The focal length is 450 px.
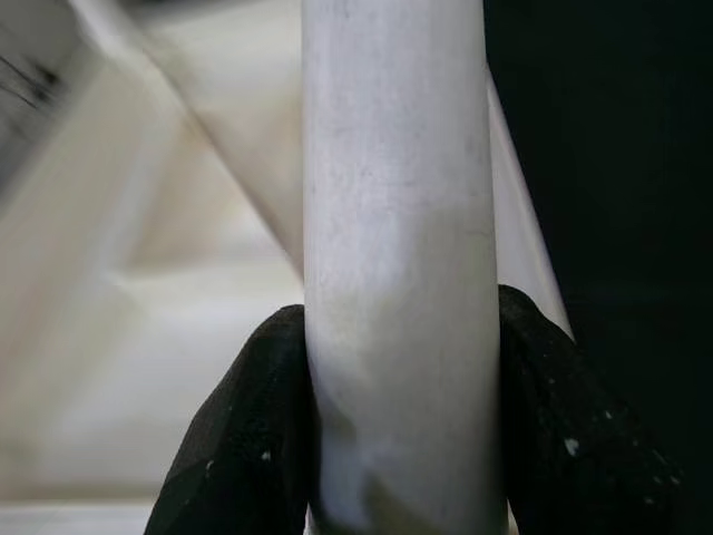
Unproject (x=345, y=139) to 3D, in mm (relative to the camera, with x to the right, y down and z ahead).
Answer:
(-2, -18, 69)

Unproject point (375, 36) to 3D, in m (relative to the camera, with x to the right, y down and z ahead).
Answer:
(0.003, -0.034, 0.068)

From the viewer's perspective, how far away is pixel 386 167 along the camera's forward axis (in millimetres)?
67

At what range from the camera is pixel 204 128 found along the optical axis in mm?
354

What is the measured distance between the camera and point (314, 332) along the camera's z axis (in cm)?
7.2

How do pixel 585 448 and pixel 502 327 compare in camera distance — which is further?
pixel 502 327

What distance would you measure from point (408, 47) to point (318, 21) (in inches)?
0.61

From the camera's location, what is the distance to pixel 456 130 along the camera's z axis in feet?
0.228

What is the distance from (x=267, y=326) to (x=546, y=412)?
1.79 inches

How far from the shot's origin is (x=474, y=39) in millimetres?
73

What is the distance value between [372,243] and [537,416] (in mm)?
34

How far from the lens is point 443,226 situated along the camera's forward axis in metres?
0.068

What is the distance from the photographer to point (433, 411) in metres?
0.066

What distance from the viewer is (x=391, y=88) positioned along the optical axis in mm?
68

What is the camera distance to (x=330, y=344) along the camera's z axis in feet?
0.228

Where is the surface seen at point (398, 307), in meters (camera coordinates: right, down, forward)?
(0.006, 0.007, 0.066)

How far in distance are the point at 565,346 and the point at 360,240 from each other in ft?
0.116

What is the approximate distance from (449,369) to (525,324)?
1.6 centimetres

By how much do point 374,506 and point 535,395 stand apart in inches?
1.13
